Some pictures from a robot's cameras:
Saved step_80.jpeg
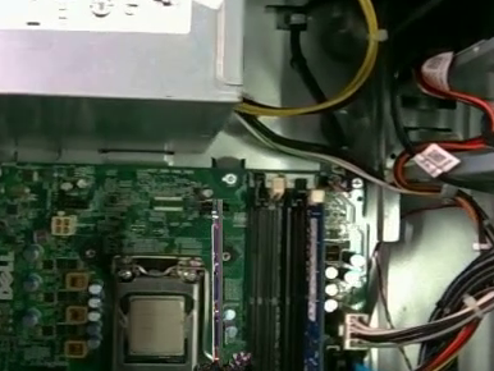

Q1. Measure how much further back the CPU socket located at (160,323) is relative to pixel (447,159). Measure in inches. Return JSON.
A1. {"value_in": 2.0}

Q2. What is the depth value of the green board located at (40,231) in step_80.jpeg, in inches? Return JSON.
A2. {"value_in": 10.4}

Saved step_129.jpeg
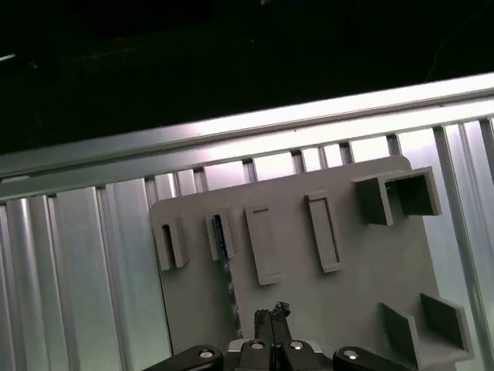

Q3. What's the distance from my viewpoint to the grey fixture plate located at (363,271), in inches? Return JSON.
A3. {"value_in": 9.2}

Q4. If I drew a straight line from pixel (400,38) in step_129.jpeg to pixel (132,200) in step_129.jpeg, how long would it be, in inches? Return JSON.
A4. {"value_in": 46.2}

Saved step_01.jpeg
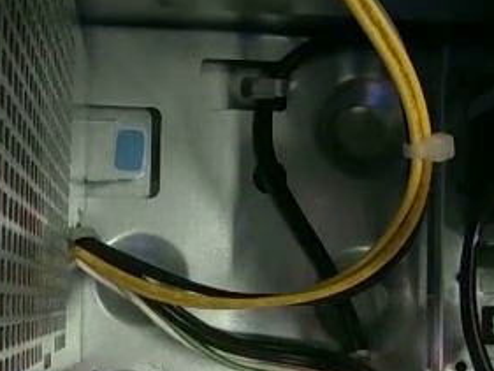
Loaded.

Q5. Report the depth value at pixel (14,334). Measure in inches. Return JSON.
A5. {"value_in": 3.7}

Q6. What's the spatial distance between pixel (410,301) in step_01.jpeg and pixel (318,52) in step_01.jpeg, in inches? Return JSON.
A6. {"value_in": 3.1}

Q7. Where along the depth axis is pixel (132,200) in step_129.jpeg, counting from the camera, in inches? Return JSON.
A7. {"value_in": 9.4}

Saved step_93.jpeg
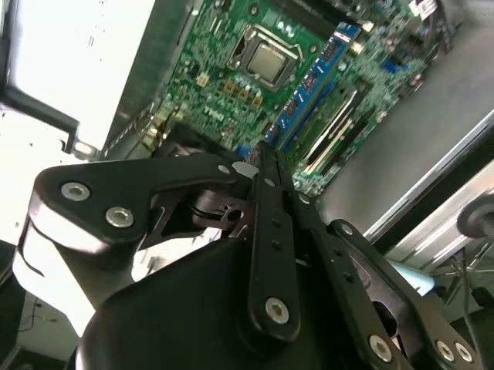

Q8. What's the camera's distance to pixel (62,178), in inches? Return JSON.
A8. {"value_in": 3.0}

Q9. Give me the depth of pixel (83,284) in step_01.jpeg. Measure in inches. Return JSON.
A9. {"value_in": 7.7}

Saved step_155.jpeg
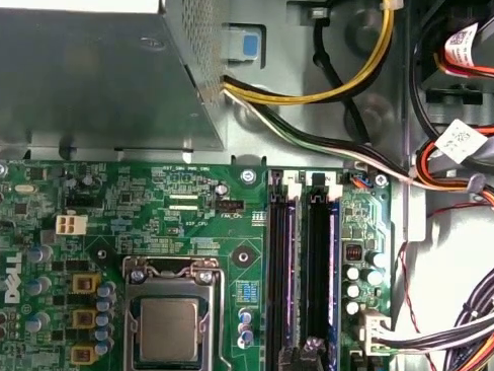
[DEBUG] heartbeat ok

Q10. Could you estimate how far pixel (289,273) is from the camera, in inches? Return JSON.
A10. {"value_in": 8.2}

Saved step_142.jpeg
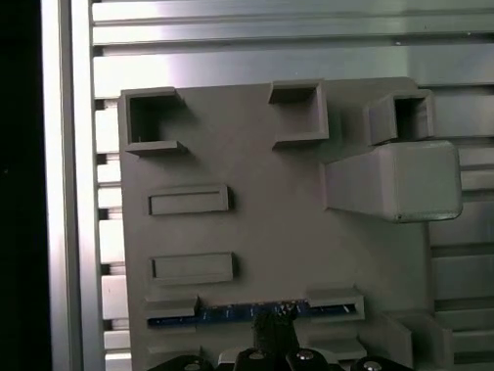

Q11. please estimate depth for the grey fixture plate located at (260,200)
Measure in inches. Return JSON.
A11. {"value_in": 10.8}

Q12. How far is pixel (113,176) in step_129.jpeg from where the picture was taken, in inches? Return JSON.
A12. {"value_in": 9.4}

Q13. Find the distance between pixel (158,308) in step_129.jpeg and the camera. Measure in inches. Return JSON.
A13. {"value_in": 9.2}

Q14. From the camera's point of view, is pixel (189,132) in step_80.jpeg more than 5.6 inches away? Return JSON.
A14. {"value": true}

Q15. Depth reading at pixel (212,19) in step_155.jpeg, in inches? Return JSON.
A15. {"value_in": 6.4}

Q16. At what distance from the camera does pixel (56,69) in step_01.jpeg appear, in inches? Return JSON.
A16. {"value_in": 5.4}

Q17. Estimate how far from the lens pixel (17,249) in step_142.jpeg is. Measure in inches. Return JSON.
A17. {"value_in": 41.6}

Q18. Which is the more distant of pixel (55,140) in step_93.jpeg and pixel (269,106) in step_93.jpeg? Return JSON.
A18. {"value": "pixel (269,106) in step_93.jpeg"}

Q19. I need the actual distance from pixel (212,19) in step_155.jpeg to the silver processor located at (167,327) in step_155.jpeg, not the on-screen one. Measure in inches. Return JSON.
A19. {"value_in": 5.8}

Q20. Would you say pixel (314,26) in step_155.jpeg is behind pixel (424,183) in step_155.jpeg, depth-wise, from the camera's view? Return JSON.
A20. {"value": true}

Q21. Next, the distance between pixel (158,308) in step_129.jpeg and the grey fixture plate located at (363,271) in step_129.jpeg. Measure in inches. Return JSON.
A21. {"value_in": 6.3}

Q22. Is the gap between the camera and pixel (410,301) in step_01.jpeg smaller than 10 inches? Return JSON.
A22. {"value": true}

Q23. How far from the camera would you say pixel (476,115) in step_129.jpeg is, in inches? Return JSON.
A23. {"value_in": 9.9}

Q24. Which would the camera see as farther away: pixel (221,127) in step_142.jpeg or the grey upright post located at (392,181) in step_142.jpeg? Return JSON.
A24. {"value": "pixel (221,127) in step_142.jpeg"}

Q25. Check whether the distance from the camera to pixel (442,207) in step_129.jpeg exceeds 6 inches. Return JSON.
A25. {"value": true}

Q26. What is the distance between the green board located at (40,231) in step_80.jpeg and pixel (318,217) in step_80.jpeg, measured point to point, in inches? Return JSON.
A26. {"value_in": 5.9}

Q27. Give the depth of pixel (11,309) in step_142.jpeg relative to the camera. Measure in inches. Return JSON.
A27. {"value_in": 41.4}

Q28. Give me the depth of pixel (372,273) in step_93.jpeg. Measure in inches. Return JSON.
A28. {"value_in": 4.2}

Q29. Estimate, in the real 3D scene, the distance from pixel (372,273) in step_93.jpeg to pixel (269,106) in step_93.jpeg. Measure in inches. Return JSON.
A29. {"value_in": 11.4}

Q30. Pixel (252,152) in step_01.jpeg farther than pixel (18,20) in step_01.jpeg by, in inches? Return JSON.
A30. {"value_in": 4.5}

